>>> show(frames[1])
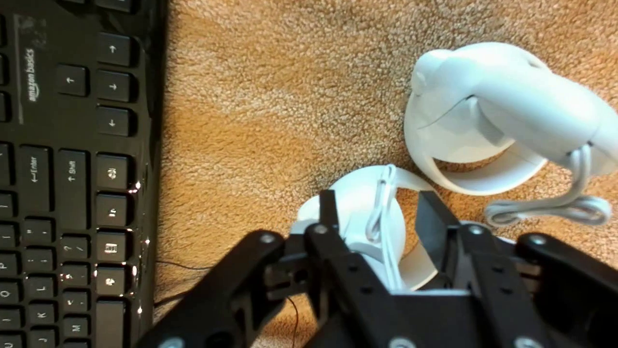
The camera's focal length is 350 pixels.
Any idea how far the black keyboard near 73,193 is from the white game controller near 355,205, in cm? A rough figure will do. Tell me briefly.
roughly 16cm

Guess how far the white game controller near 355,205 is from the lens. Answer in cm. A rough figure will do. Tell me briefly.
It's about 21cm away.

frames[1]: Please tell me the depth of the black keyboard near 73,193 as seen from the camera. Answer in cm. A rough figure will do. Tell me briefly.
The depth is 20cm.

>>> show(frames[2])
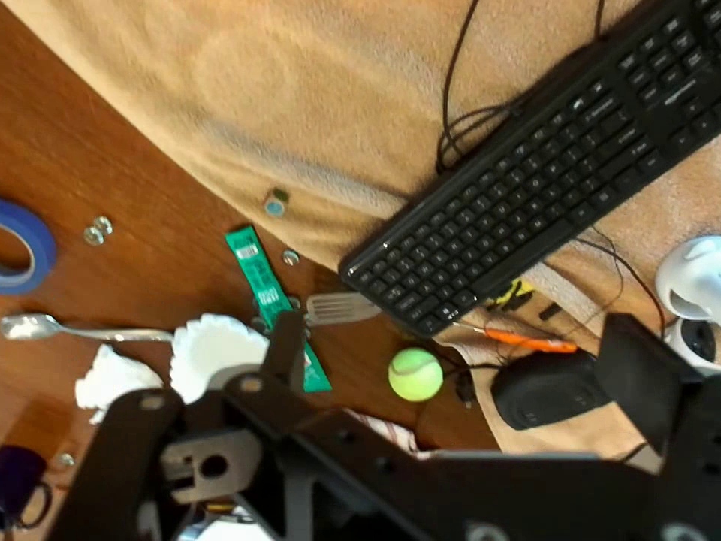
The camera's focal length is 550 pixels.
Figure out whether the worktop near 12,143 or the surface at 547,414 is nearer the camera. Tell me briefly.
The worktop near 12,143.

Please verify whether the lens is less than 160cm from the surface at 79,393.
Yes

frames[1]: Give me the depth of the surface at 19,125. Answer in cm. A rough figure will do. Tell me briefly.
About 19cm from the camera.

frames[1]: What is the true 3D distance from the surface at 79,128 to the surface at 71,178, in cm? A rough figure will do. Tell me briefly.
They're about 3cm apart.

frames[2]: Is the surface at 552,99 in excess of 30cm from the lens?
Yes

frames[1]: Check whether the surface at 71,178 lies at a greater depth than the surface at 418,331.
Yes

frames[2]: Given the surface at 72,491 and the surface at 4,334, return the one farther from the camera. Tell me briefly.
The surface at 4,334 is the more distant one.

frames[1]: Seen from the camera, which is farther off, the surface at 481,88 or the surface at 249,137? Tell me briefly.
The surface at 249,137 lies farther out.

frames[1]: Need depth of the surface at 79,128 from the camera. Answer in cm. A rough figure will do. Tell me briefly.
Close to 19cm.

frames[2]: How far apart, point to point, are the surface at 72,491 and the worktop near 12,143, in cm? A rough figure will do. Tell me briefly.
Straight line: 57cm.

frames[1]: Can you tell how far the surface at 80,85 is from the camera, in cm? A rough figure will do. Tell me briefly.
It's roughly 19cm from the lens.

